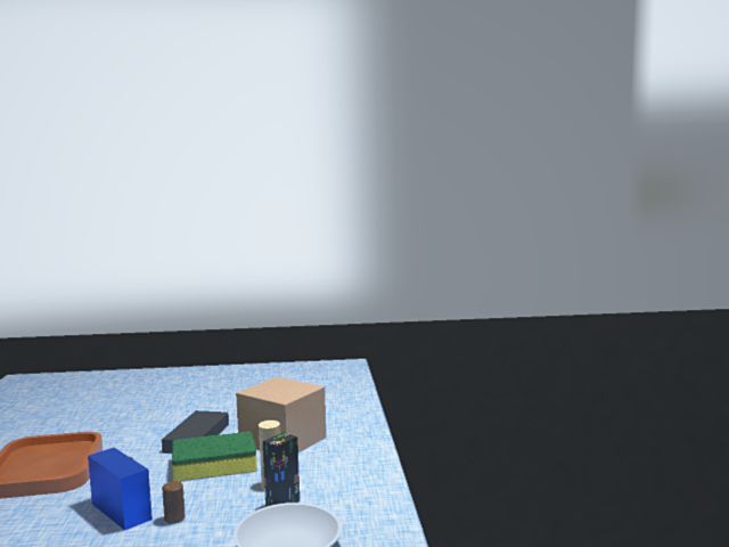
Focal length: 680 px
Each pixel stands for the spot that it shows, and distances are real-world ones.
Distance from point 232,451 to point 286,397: 8.6 centimeters
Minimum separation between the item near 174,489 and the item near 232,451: 6.8 centimeters
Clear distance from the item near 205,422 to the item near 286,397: 3.4 centimeters
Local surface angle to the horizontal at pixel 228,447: 0°
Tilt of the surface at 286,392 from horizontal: 0°
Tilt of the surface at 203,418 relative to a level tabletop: 0°
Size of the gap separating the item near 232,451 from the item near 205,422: 0.5 centimeters
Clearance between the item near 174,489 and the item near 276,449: 7.5 centimeters
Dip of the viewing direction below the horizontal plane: 9°
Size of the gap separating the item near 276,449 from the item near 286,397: 8.5 centimeters
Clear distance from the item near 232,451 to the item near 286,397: 0.5 centimeters
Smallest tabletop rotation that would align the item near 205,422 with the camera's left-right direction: 80°
